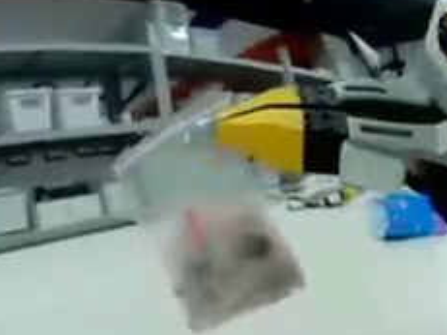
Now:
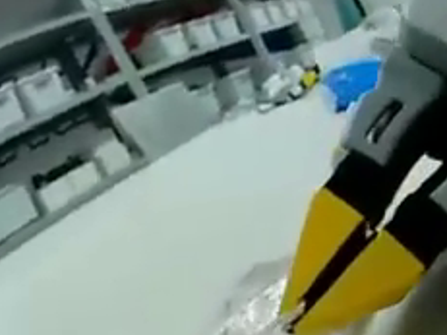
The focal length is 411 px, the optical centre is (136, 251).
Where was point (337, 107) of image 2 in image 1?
[388, 234]
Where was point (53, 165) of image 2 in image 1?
[59, 184]
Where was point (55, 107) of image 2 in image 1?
[84, 128]
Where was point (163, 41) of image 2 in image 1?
[210, 103]
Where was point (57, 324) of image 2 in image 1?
out of view
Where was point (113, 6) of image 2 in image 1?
[175, 52]
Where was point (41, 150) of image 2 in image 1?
[55, 165]
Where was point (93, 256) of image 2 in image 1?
[74, 307]
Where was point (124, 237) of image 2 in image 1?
[116, 298]
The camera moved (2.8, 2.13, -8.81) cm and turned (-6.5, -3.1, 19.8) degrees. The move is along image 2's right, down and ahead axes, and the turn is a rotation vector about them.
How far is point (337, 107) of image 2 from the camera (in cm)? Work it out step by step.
In image 1: (388, 234)
Lens distortion: too large to triangulate
Depth ≈ 59.7 cm
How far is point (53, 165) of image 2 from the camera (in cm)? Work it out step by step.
In image 1: (59, 184)
Lens distortion: small
Without the rotation = (59, 184) rotated by (6.5, 3.1, -19.8) degrees = (54, 164)
Shift in x = 54 - 53 = 1 px, too small to triangulate
Depth ≈ 304.0 cm
